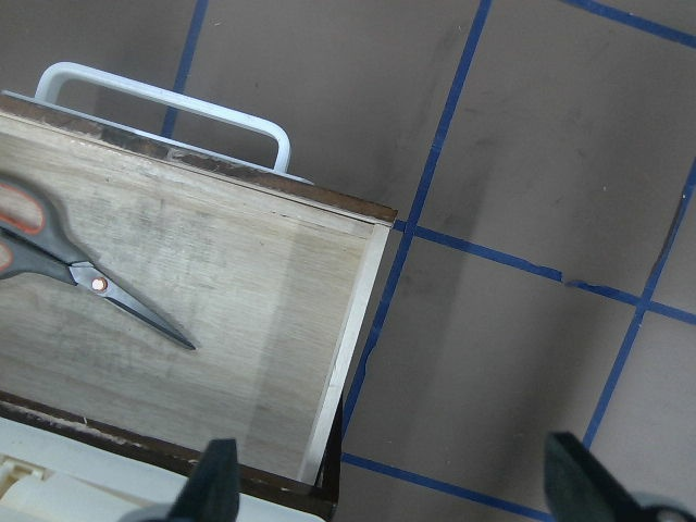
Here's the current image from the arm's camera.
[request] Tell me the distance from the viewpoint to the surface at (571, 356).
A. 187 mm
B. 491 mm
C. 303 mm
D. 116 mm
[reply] B
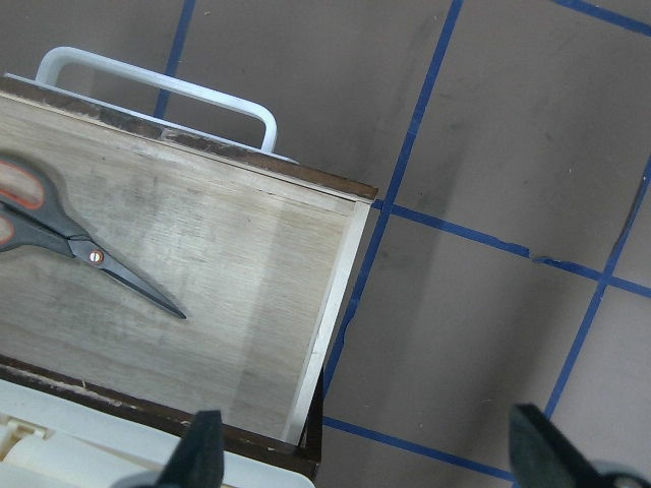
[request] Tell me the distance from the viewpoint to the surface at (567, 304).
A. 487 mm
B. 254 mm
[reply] A
